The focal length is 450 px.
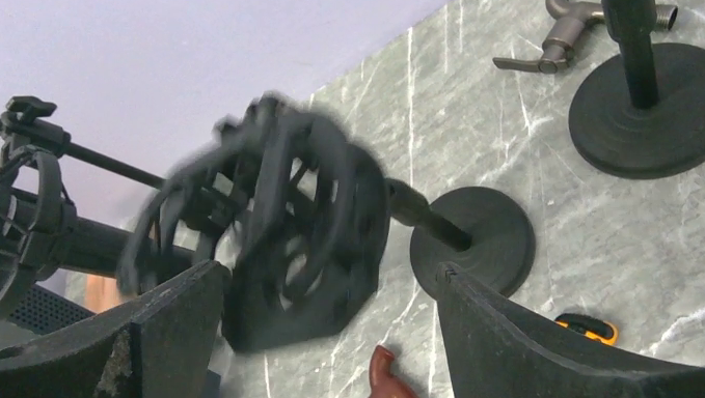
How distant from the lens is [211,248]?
0.587 feet

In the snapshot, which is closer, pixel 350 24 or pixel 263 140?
pixel 263 140

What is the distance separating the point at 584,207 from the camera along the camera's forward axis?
358 millimetres

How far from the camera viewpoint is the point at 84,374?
70 mm

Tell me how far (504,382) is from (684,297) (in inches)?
11.50

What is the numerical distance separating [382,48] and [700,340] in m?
0.423

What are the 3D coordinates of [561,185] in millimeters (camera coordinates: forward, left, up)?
(374, -172, 11)

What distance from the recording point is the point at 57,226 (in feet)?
0.755

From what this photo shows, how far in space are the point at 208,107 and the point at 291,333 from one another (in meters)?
0.506

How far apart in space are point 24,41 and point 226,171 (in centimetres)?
44.7

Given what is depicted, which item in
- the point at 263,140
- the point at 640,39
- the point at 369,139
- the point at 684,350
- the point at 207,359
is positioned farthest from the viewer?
the point at 369,139

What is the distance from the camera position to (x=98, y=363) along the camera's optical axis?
0.075 meters

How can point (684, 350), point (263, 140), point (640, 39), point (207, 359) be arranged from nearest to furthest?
point (207, 359), point (263, 140), point (640, 39), point (684, 350)

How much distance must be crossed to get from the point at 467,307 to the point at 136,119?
0.592 metres

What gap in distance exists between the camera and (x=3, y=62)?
0.493 m

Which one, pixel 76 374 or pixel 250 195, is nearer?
pixel 76 374

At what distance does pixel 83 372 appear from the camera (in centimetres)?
7.1

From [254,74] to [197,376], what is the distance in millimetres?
491

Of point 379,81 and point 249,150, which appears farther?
point 379,81

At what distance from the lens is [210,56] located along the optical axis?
531 mm

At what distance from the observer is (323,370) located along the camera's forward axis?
445 millimetres

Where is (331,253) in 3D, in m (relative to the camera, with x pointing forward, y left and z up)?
(0.143, 0.007, -0.017)

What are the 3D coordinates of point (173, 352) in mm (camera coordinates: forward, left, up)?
(106, 43, -37)
